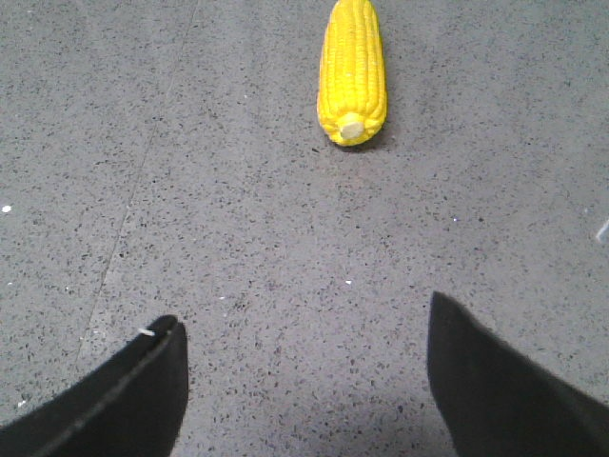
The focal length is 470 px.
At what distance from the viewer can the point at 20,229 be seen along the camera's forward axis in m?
0.304

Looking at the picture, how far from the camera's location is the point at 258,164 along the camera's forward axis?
0.341 m

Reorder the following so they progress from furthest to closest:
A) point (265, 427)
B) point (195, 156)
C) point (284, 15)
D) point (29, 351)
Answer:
point (284, 15), point (195, 156), point (29, 351), point (265, 427)

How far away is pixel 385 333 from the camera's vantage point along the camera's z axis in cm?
26.8

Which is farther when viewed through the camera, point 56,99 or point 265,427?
point 56,99

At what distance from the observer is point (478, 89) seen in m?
0.392

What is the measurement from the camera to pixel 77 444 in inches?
2.57

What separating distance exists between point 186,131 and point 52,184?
10.0cm

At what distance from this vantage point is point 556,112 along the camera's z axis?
14.81 inches

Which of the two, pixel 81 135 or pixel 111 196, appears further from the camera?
pixel 81 135

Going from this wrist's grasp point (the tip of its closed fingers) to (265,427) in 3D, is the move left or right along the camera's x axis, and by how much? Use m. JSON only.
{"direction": "left", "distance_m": 0.021}

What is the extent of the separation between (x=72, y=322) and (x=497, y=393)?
9.89 inches

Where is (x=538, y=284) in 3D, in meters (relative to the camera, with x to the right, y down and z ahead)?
(0.144, 0.041, 0.288)

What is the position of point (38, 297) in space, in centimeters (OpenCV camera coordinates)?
(-15.5, 4.7, 27.8)

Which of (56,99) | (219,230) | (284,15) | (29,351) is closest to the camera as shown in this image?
(29,351)

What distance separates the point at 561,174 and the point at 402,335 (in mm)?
177

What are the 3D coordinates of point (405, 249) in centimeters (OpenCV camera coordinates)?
(6.7, 2.1, 30.0)

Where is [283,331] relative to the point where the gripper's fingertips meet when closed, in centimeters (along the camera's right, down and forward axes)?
(-1.4, 3.3, 15.1)

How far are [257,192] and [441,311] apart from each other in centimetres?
22.8

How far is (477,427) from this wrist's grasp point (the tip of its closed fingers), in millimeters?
41

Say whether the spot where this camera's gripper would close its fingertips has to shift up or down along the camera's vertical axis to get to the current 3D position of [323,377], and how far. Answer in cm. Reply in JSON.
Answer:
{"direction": "down", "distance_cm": 5.4}

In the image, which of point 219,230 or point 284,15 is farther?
point 284,15

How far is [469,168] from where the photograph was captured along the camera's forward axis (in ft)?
1.118

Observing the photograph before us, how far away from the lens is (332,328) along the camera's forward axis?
269mm

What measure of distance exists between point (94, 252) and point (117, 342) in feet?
0.208

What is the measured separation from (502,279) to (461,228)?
0.137ft

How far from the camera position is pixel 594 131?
1.196ft
